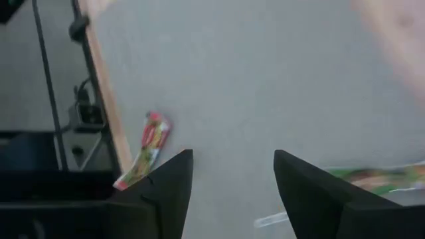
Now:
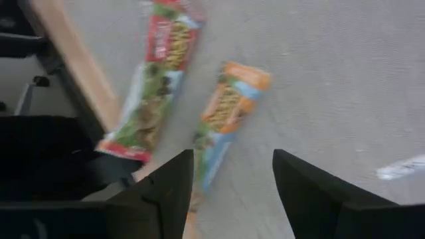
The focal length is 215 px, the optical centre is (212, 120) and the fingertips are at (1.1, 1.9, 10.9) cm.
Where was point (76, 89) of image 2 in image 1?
[115, 155]
